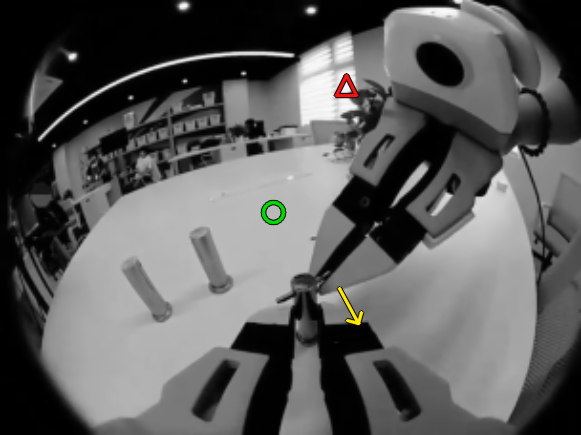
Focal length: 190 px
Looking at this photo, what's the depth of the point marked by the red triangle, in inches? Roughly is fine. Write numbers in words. One hundred six inches
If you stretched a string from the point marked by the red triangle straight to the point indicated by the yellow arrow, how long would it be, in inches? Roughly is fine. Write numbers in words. One hundred forty-three inches
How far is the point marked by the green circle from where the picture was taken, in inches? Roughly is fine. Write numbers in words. Thirteen inches
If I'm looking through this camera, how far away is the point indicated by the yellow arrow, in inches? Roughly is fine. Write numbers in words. Three inches
